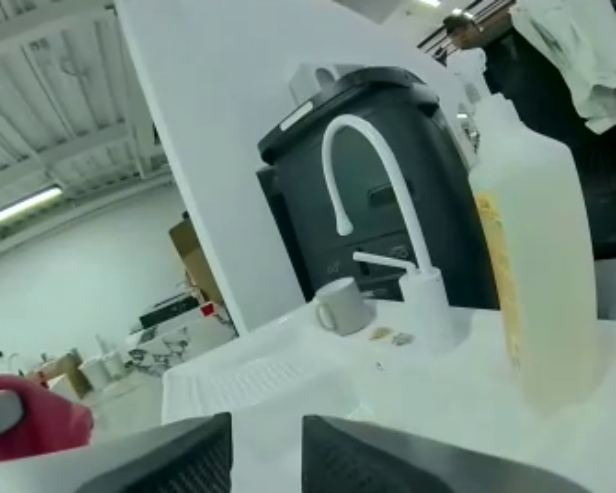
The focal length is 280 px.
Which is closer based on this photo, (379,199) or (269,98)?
(379,199)

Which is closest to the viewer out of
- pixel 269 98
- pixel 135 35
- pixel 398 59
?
pixel 135 35

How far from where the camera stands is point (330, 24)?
2.641 meters

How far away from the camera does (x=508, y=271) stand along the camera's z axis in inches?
8.91

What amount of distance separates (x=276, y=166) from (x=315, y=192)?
0.659 ft

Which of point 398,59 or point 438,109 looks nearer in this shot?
point 438,109

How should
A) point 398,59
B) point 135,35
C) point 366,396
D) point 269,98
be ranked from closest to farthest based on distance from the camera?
point 366,396
point 135,35
point 269,98
point 398,59

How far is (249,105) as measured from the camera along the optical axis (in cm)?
212.1

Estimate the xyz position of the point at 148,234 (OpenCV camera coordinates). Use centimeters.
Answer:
(-254.4, -24.1, 404.2)

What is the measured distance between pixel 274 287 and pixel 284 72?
2133 mm

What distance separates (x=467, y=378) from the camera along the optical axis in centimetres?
30.0

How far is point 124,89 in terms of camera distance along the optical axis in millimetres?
2160

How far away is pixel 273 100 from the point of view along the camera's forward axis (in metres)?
2.223

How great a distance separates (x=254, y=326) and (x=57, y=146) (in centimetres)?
341.0

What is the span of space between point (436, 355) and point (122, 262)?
181.72 inches

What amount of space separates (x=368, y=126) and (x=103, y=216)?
15.616 feet

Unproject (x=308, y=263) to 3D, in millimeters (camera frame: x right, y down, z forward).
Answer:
(1, 64, 1036)

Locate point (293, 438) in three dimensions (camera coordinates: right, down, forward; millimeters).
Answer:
(-18, 351, 443)

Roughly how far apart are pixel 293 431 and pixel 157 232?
4416mm

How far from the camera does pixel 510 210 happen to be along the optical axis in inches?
7.98

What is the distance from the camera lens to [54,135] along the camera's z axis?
2270 mm

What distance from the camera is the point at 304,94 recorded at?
7.319 ft

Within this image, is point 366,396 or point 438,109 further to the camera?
point 438,109
